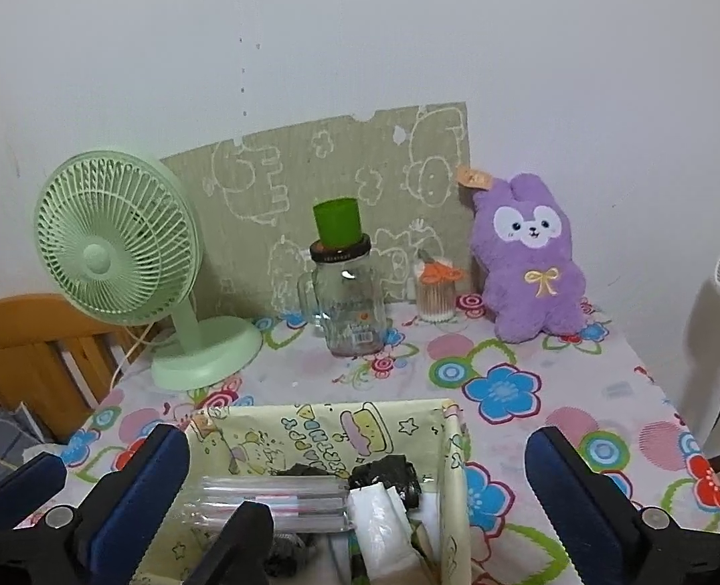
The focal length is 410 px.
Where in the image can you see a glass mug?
(350, 306)

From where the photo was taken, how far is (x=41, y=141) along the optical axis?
534mm

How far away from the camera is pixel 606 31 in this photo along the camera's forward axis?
427 mm

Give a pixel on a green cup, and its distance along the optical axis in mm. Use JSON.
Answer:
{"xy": [336, 223], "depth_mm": 451}

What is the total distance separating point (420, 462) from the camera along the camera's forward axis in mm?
283

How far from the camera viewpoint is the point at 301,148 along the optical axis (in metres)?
0.545

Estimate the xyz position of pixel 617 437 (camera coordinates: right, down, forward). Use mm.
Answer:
(236, 129, 306)

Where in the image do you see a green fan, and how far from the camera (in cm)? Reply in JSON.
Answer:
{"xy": [119, 249], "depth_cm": 37.0}

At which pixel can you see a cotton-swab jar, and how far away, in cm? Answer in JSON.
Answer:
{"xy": [435, 290], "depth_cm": 52.7}

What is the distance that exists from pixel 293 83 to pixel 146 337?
0.478 m

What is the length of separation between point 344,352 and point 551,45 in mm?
507

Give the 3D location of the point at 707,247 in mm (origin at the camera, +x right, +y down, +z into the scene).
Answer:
(626, -91, 545)

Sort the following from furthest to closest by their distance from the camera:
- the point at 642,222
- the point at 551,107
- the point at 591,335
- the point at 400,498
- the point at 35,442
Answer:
the point at 35,442
the point at 642,222
the point at 551,107
the point at 591,335
the point at 400,498

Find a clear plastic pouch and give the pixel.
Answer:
[273,500]

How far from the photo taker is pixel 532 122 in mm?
504

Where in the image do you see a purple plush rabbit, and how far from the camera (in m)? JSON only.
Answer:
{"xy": [530, 256], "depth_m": 0.461}

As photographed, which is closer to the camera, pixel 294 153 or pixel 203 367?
pixel 203 367

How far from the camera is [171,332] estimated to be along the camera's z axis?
25.31 inches

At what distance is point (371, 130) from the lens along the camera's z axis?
0.529 metres

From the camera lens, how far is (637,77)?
0.450m

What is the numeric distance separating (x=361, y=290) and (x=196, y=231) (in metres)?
0.197

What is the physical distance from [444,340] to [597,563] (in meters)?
0.447

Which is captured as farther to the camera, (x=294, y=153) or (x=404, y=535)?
(x=294, y=153)
